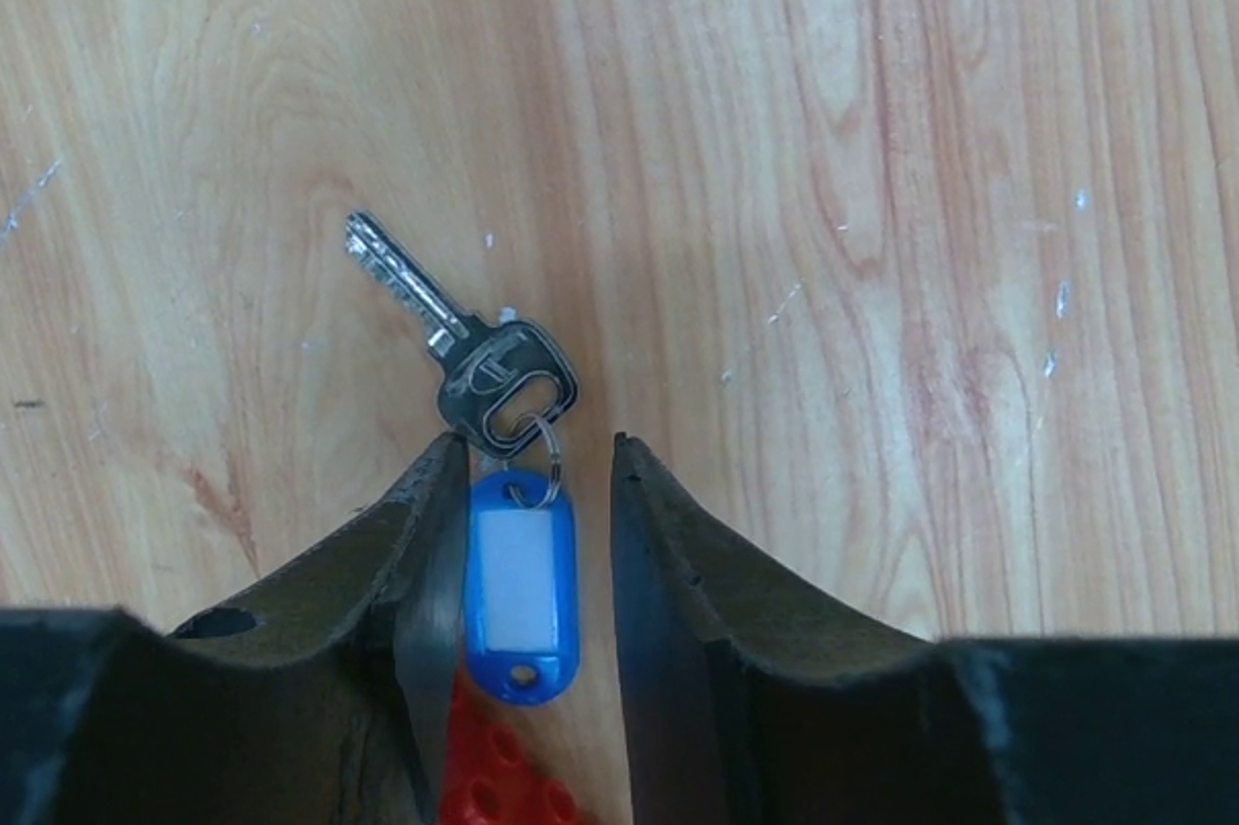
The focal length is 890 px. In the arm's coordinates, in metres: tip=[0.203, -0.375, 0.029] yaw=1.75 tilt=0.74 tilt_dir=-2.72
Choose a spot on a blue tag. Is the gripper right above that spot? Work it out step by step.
Blue tag: pixel (519, 582)
Spot straight below the gripper: (555, 431)
Gap right in the picture ≈ -0.005 m
Gap up in the picture ≈ -0.026 m
Picture right, in the arm's axes = (cos(yaw), sin(yaw)) = (cos(1.75), sin(1.75)) = (-0.178, 0.984)
Picture up, in the arm's axes = (-sin(yaw), cos(yaw)) = (-0.984, -0.178)
Move = gap right × picture right + gap up × picture up = -0.005 × (-0.178, 0.984) + (-0.026) × (-0.984, -0.178) = (0.026, 0.000) m
New position = tip + move = (0.203, -0.375) + (0.026, 0.000) = (0.229, -0.375) m
Length of the move = √(0.026² + 0.000²) = 0.026 m
Lined up (within 0.02 m)? 0.026 ≥ 0.02, so no
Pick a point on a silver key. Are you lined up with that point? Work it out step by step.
Silver key: pixel (453, 324)
Spot straight below the gripper: (555, 431)
Gap right in the picture ≈ -0.019 m
Gap up in the picture ≈ 0.020 m
Picture right, in the arm's axes = (cos(yaw), sin(yaw)) = (cos(1.75), sin(1.75)) = (-0.178, 0.984)
Picture up, in the arm's axes = (-sin(yaw), cos(yaw)) = (-0.984, -0.178)
Move = gap right × picture right + gap up × picture up = -0.019 × (-0.178, 0.984) + 0.020 × (-0.984, -0.178) = (-0.016, -0.022) m
New position = tip + move = (0.203, -0.375) + (-0.016, -0.022) = (0.187, -0.397) m
Length of the move = √((-0.016)² + (-0.022)²) = 0.027 m
Lined up (within 0.02 m)? 0.027 ≥ 0.02, so no
